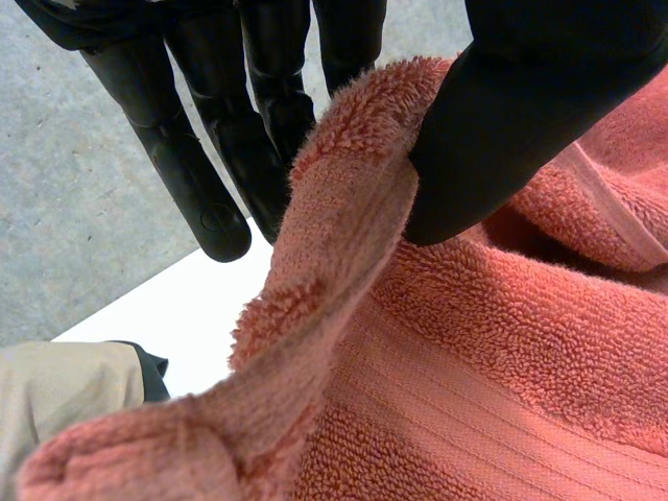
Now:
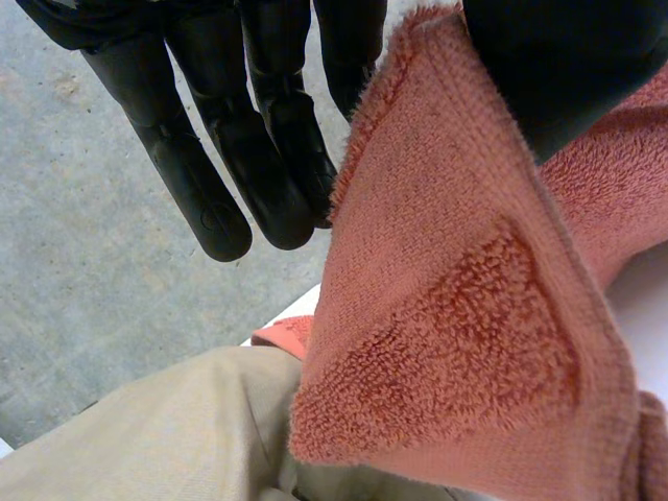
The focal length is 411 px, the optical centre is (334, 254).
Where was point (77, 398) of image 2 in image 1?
out of view
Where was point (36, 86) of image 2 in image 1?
out of view
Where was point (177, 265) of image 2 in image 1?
[18, 235]
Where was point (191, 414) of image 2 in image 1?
out of view
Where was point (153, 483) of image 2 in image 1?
out of view
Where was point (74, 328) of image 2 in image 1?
out of view
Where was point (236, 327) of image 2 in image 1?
[84, 300]
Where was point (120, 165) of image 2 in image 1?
out of view
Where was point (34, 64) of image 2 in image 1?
out of view
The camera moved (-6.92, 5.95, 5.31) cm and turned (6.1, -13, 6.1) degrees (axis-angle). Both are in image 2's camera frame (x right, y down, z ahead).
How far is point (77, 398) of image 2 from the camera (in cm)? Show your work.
Same point in image 1: out of view, so can't triangulate
Estimated depth ≈ 53.5 cm
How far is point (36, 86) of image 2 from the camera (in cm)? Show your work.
Same point in image 1: out of view, so can't triangulate
Estimated depth ≈ 48.8 cm
